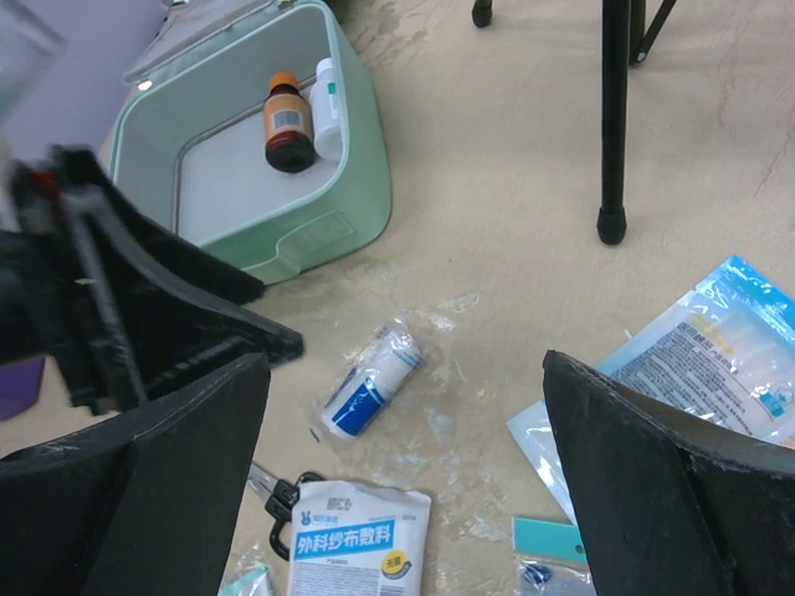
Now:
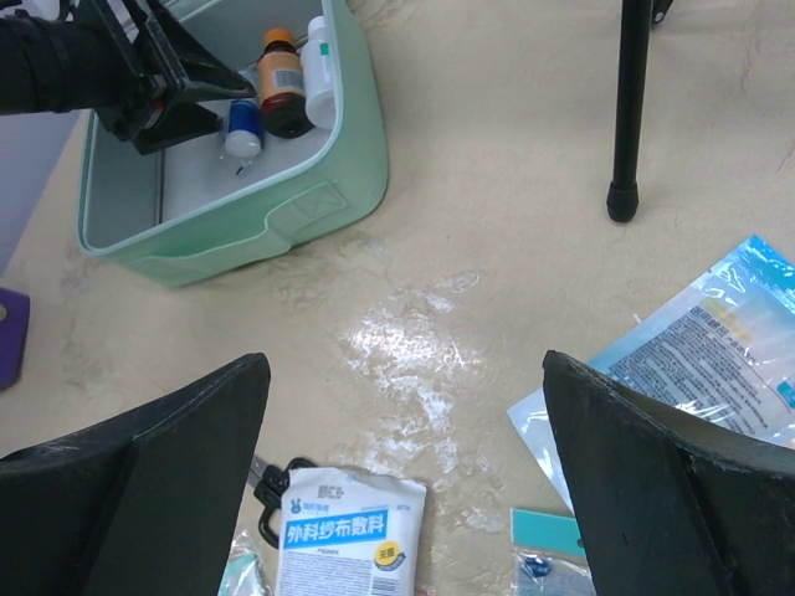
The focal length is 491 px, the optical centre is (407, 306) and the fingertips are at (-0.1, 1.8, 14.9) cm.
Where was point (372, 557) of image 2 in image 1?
[380, 566]
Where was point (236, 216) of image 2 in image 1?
[249, 243]
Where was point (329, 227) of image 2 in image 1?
[337, 252]
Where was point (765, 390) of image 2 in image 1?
[749, 400]
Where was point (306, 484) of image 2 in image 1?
[315, 497]
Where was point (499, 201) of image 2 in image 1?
[497, 227]
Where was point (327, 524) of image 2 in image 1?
[336, 535]
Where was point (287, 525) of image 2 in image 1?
[298, 537]
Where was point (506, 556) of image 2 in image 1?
[508, 564]
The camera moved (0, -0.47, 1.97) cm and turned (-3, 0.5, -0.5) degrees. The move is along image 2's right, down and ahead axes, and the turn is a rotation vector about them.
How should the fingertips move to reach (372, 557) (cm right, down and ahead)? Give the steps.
Same point in image 1: (380, 566)
Lens distortion: small
Without the rotation = (380, 566) rotated by (3, -0.5, 0.5) degrees = (374, 534)
Shift in y = 534 − 557 = -23 px
Pixels from centre = 534 − 306 = 228 px
Depth = (focal length × move down − pixels from centre × move ahead) ÷ shift = (491 × (-0.47) − 228 × 1.97) ÷ (-23) = (-230.77 − 449.16) ÷ (-23) = -679.93 ÷ (-23) = 29.6 cm
Right of the camera ≈ -2.1 cm
Down from the camera ≈ 15.3 cm
From the fingertips = (right, down, depth) − fingertips = (-2.1, 15.3, 29.6) − (-0.1, 1.8, 14.9) = (-2.0, 13.5, 14.7) cm
Between the fingers? no
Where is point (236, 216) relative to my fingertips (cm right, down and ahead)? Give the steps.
Same point in image 1: (249, 243)
Lens distortion: small
Without the rotation = (249, 243) rotated by (3, -0.5, 0.5) degrees = (244, 215)
Shift in x = 244 − 236 = 8 px, too small to triangulate
Depth ≈ 35.5 cm
Right of the camera = (x − centre x) × depth ÷ focal length = (236 − 407) × 35.5 ÷ 491 = -12.4 cm
Down from the camera = (y − centre y) × depth ÷ focal length = (216 − 306) × 35.5 ÷ 491 = -6.5 cm
From the fingertips = (right, down, depth) − fingertips = (-12.4, -6.5, 35.5) − (-0.1, 1.8, 14.9) = (-12.3, -8.3, 20.6) cm
Between the fingers? no
